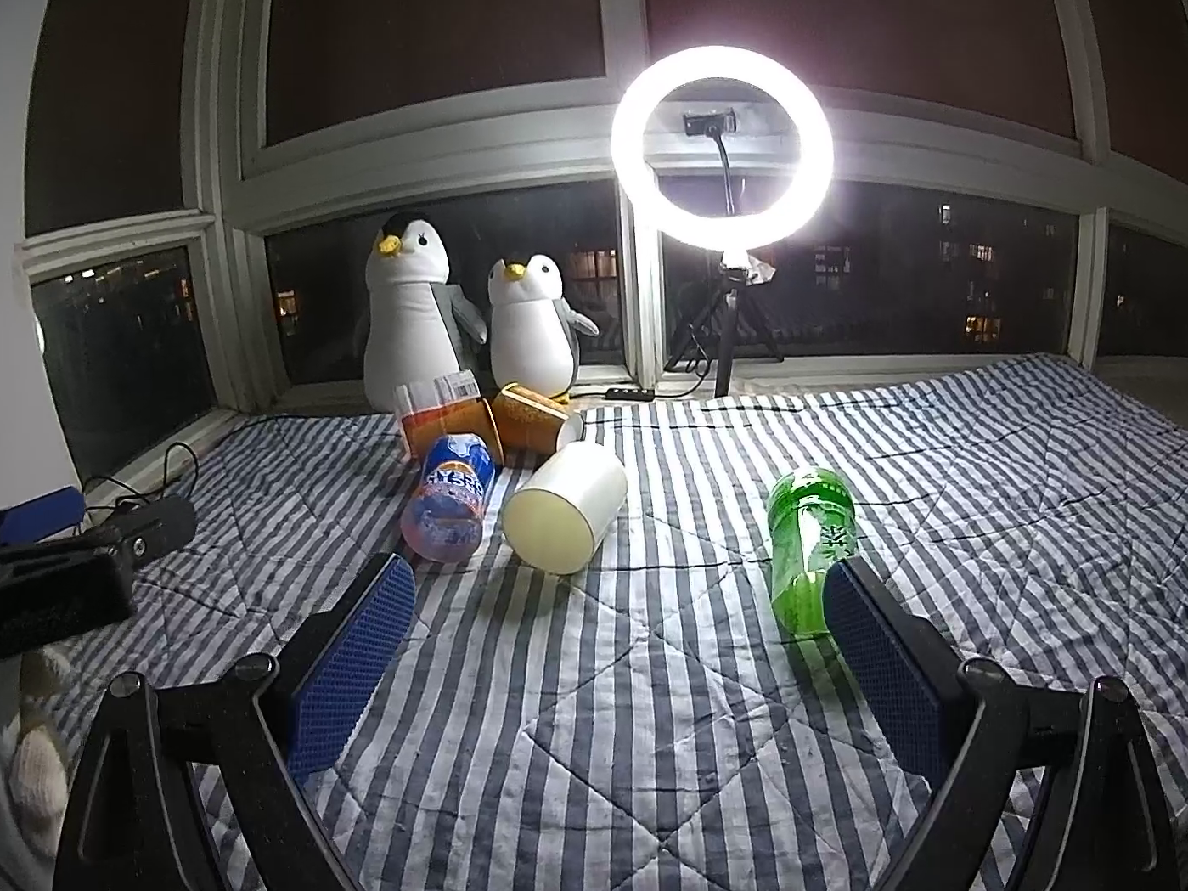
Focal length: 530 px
- Could you tell me the width of the cream-white cup at 564,510?
- 0.065 m
- Tell me the actual length of the cream-white cup at 564,510.
- 0.107 m
- closer one? the striped quilt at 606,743 / the green bottle
- the striped quilt
